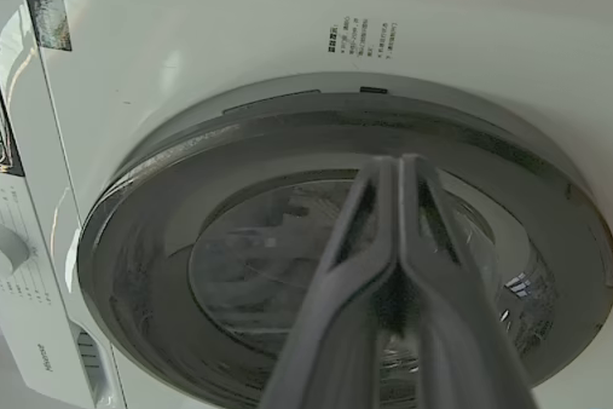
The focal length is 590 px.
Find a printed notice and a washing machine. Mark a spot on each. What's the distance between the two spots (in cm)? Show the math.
Printed notice: pixel (360, 38), depth ≈ 43.1 cm
Washing machine: pixel (204, 7), depth ≈ 41.9 cm
Offset across the image ≈ 11.1 cm
Depth offset = 43.1 - 41.9 = 1.2 cm
Distance = √(offset across the image² + depth offset²) = √(11.1² + 1.2²) = 11.2 cm
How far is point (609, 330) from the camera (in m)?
0.635
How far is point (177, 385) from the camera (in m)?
0.641
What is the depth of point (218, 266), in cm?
58.4
